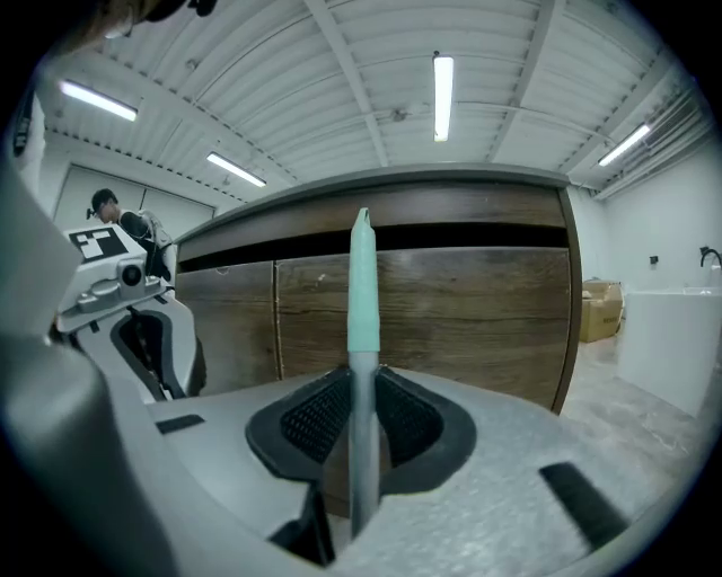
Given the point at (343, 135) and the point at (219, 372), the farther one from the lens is the point at (343, 135).
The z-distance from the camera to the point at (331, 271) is 7.9 inches.
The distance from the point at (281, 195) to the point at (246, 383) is 12.6 inches.
